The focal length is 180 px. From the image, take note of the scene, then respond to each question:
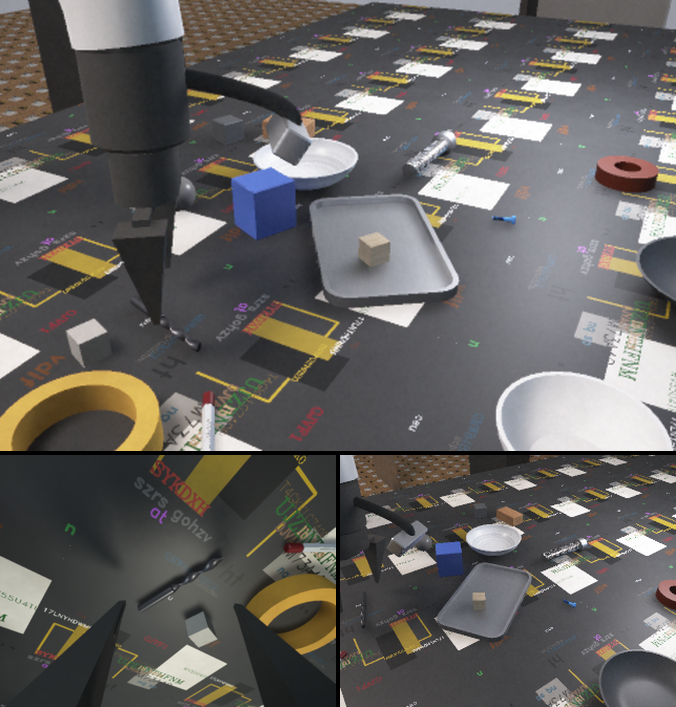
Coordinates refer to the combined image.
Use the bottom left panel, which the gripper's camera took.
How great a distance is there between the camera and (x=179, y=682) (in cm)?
28.8

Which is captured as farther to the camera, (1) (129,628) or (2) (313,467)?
(1) (129,628)

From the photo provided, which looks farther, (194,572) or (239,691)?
(239,691)

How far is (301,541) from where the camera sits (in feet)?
0.534

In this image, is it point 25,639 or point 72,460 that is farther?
point 25,639

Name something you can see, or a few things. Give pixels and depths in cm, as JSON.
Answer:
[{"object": "cube", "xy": [200, 629], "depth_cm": 18.8}]

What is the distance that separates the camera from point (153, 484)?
0.428 feet

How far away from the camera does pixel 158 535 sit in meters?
0.152

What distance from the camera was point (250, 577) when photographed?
18.1 cm

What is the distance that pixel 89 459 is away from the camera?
120 millimetres

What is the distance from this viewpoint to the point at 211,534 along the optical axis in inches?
6.05

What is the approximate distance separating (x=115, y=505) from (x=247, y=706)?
1.371 ft

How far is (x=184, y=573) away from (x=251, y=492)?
0.275ft

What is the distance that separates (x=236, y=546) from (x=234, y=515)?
2.8 cm

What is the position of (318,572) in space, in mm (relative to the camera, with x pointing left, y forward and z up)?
(-150, 183, 9)

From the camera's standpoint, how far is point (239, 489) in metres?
0.136

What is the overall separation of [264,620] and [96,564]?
0.169 m

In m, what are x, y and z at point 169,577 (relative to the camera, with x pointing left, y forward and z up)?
(-0.002, 0.176, 0.004)
